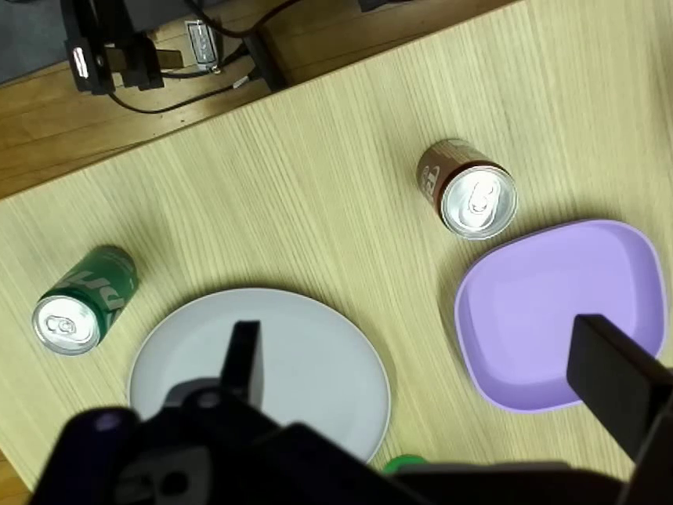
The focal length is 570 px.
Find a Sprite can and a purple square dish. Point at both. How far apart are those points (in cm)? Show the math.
Sprite can: pixel (96, 282), depth: about 47.6 cm
Purple square dish: pixel (555, 305), depth: about 54.6 cm
Gap across the image: about 41.0 cm
Depth gap = 54.6 - 47.6 = 7.0 cm
Distance = sqrt(gap across the image^2 + depth gap^2) = sqrt(41.0^2 + 7.0^2) = 41.6 cm
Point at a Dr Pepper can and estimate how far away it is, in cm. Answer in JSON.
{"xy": [449, 168], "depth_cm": 42.5}
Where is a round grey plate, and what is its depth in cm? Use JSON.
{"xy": [312, 361], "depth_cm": 57.6}
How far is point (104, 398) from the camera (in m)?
0.608
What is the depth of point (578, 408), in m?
0.592
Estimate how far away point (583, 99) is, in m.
0.479
